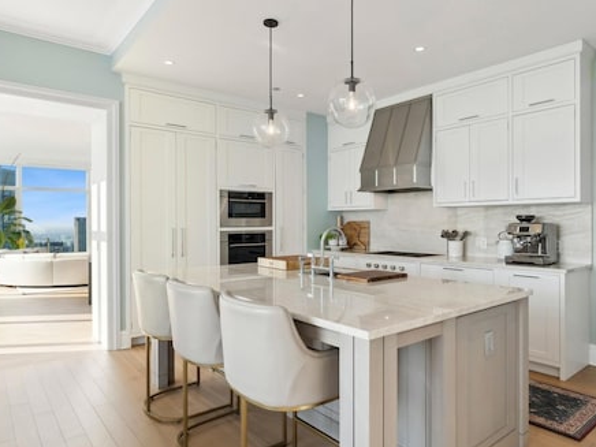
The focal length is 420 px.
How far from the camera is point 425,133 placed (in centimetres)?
438

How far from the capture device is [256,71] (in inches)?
161

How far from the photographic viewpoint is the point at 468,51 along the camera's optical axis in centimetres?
344

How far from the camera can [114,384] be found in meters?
3.31

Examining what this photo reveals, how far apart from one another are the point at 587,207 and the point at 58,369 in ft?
15.3

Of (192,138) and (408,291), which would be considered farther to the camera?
(192,138)

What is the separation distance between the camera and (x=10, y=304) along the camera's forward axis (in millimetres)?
6608

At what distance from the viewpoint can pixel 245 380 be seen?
1.76 meters

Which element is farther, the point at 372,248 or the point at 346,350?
the point at 372,248

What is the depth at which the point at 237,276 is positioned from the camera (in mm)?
2815

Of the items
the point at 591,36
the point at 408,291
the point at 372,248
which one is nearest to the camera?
the point at 408,291

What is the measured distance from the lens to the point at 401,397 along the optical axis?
1902 millimetres

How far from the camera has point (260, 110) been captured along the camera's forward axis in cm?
516

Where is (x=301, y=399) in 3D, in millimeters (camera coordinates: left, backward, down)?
(-18, -1663, 694)

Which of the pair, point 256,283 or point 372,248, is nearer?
point 256,283

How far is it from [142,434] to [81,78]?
10.6ft

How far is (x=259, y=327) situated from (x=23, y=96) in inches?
138

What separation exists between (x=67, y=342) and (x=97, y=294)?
562 millimetres

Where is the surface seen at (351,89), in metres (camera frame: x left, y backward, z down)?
(-0.30, -2.28, -0.72)

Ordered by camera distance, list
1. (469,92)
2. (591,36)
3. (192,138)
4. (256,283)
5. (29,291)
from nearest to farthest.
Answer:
(256,283) → (591,36) → (469,92) → (192,138) → (29,291)

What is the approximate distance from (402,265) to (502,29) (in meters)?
2.26

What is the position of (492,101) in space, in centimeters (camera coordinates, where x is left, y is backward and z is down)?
(-180, -377, -112)

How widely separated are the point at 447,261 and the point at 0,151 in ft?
31.3
